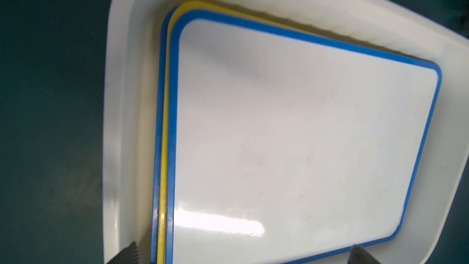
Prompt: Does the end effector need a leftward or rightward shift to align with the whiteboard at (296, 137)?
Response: right

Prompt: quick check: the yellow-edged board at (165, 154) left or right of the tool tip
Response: left

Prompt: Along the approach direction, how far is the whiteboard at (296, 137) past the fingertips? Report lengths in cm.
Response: 10.3 centimetres

